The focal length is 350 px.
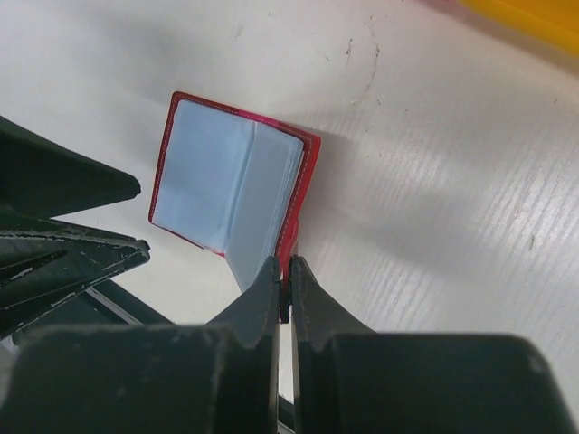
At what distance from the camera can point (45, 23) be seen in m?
0.312

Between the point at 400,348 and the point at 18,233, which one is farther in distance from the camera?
the point at 18,233

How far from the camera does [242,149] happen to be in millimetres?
228

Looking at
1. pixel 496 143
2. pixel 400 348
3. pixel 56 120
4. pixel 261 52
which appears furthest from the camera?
pixel 56 120

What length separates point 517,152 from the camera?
0.172 metres

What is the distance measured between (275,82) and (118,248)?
0.452 feet

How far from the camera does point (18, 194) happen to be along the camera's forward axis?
188 mm

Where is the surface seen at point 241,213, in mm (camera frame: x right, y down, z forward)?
(-32, -5, 229)

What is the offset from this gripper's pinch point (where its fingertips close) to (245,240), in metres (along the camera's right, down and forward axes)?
(-0.026, -0.006, 0.067)

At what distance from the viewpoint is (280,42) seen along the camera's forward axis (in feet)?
0.720

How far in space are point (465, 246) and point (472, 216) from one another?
0.016 m

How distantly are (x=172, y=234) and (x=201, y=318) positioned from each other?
7.0 centimetres

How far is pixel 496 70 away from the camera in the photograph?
6.79 inches

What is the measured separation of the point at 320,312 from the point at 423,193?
0.131 meters

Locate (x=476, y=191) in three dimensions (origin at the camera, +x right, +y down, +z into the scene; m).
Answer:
(0.097, -0.016, 0.182)

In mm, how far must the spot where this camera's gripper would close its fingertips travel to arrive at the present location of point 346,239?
77

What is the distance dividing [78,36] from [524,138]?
1.118 feet

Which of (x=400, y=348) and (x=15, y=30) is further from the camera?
(x=15, y=30)

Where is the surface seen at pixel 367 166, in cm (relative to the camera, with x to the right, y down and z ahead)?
(4.5, -3.2, 20.6)

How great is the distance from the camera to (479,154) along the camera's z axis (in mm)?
180

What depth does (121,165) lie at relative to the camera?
294 millimetres

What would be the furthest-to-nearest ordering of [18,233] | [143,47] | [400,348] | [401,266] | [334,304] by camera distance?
[143,47] > [401,266] > [18,233] > [334,304] > [400,348]

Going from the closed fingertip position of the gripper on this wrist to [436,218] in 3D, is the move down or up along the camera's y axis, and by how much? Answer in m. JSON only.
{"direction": "up", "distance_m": 0.019}

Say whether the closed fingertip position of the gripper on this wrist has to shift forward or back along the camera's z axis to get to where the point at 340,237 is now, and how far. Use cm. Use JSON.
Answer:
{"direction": "forward", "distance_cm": 6.9}

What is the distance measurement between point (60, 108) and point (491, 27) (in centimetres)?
34.2

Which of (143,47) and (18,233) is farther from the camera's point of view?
(143,47)

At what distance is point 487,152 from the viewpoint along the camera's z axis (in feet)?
0.585
